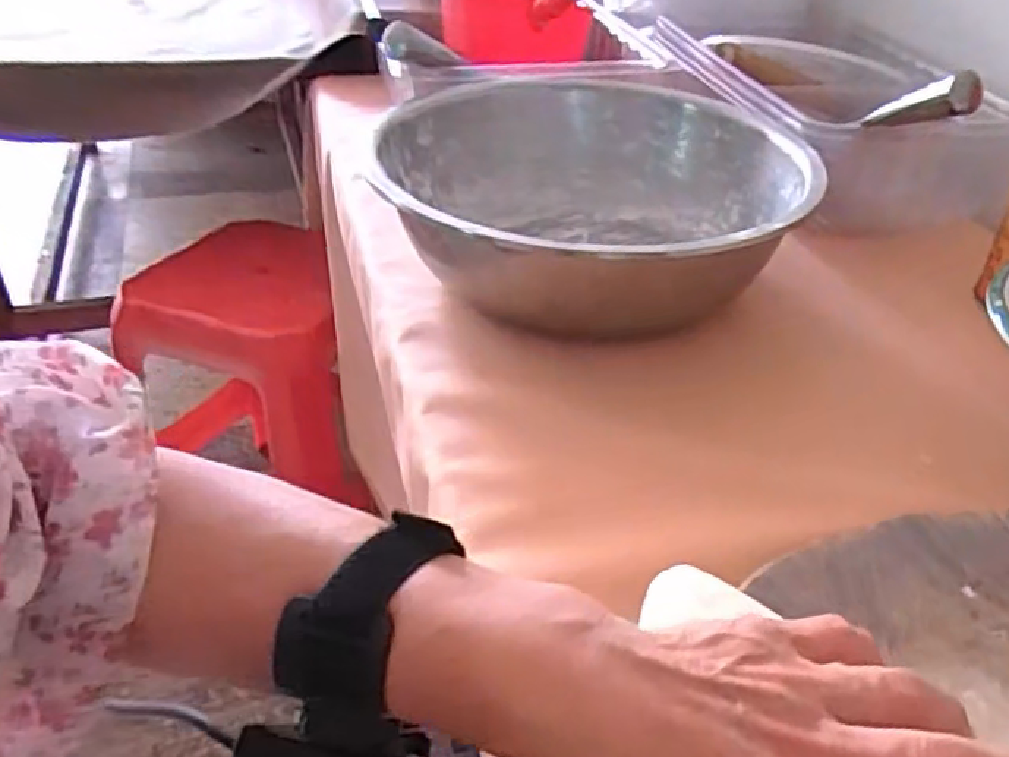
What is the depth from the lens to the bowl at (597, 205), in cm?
67.9
